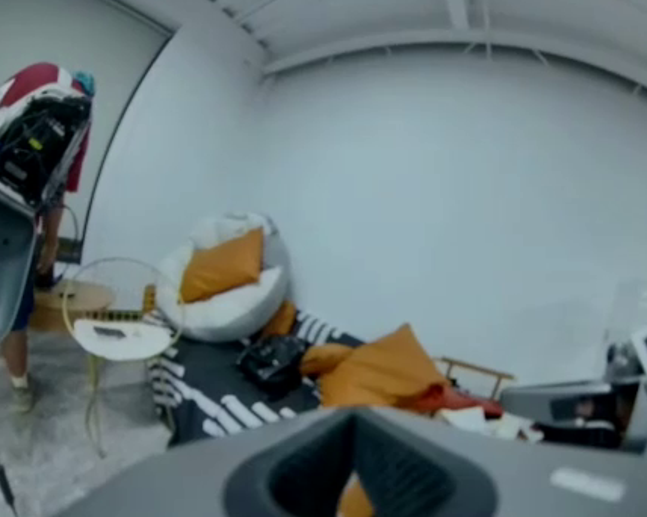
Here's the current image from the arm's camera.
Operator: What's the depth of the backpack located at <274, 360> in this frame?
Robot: approx. 946mm
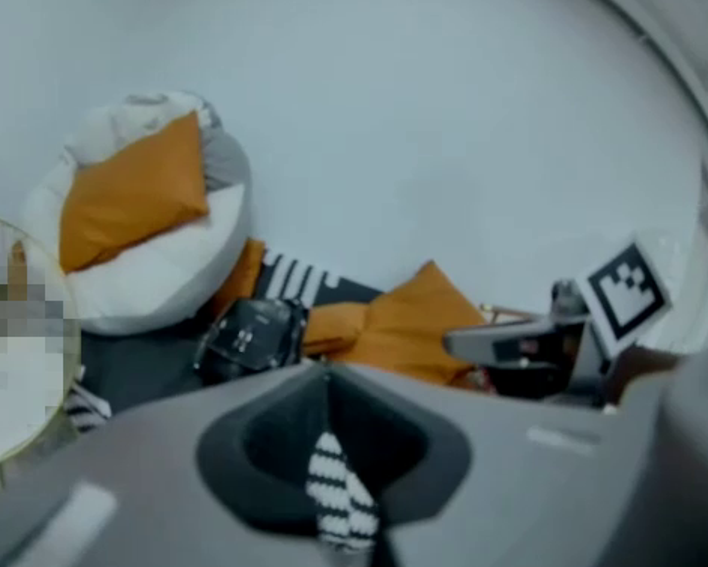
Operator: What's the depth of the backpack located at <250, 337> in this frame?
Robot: approx. 579mm
